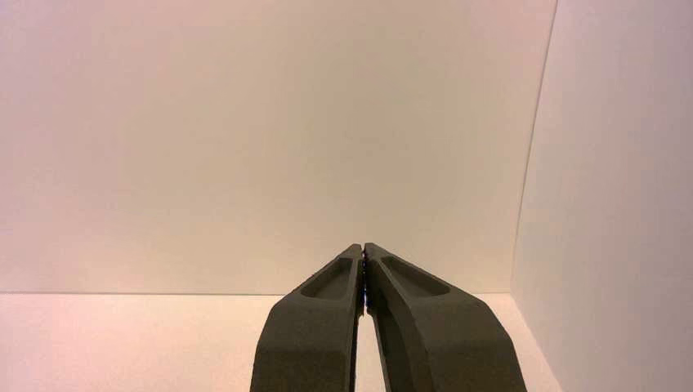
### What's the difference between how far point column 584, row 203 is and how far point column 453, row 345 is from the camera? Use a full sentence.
The camera's distance to point column 584, row 203 is greater than its distance to point column 453, row 345 by 37.5 centimetres.

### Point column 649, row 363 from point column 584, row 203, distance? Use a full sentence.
The real-world distance between point column 649, row 363 and point column 584, row 203 is approximately 18.5 centimetres.

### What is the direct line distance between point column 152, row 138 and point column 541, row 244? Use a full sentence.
Going straight from point column 152, row 138 to point column 541, row 244 covers 64.6 centimetres.

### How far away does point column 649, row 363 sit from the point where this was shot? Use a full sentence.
Point column 649, row 363 is at a depth of 36.2 centimetres.

